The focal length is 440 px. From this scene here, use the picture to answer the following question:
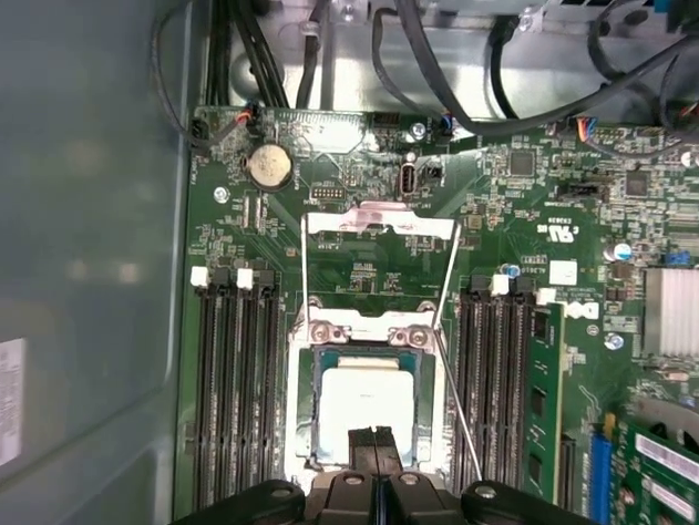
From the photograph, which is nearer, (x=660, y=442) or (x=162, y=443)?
(x=660, y=442)

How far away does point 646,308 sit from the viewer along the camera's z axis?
0.695 ft

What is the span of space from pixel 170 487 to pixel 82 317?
11.7 centimetres

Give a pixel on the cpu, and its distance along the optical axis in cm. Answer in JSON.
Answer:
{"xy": [366, 405], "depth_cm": 20.2}

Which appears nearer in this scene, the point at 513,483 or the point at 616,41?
the point at 513,483

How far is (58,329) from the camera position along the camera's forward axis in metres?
0.123

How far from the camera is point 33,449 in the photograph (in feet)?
0.376

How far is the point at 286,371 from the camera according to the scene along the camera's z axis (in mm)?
210

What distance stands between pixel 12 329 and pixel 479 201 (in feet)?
0.618

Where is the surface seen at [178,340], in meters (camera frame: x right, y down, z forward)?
(-0.082, 0.037, 0.209)

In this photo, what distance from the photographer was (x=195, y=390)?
0.686 feet

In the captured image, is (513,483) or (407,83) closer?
(513,483)

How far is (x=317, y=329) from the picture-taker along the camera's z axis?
20.6 cm

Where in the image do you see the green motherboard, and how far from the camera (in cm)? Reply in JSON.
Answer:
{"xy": [360, 269], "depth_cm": 21.3}

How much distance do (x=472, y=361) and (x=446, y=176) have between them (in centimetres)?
9.0

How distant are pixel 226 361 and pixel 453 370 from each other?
0.109m

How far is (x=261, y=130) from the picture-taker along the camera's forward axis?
0.702ft

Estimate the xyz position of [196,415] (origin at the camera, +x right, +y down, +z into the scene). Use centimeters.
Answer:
(-7.2, 7.3, 20.6)

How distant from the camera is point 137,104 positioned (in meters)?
0.166
